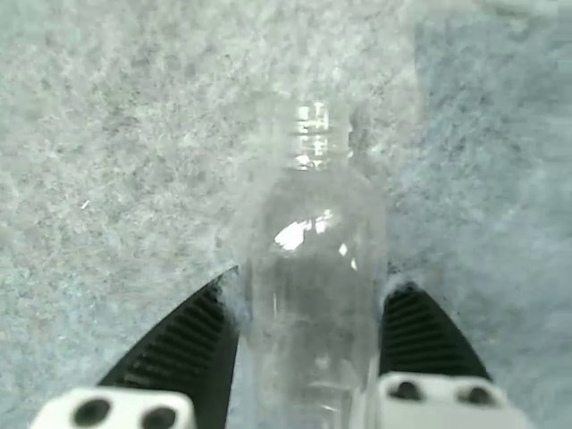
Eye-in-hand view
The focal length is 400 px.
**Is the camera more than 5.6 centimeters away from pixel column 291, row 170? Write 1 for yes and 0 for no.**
1

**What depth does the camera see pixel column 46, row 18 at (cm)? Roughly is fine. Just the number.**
11

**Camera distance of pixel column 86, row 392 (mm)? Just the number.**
75

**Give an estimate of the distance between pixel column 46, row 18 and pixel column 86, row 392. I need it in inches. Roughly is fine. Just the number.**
4

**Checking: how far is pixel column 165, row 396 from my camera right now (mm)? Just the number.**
75

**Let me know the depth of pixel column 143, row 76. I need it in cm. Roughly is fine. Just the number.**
11

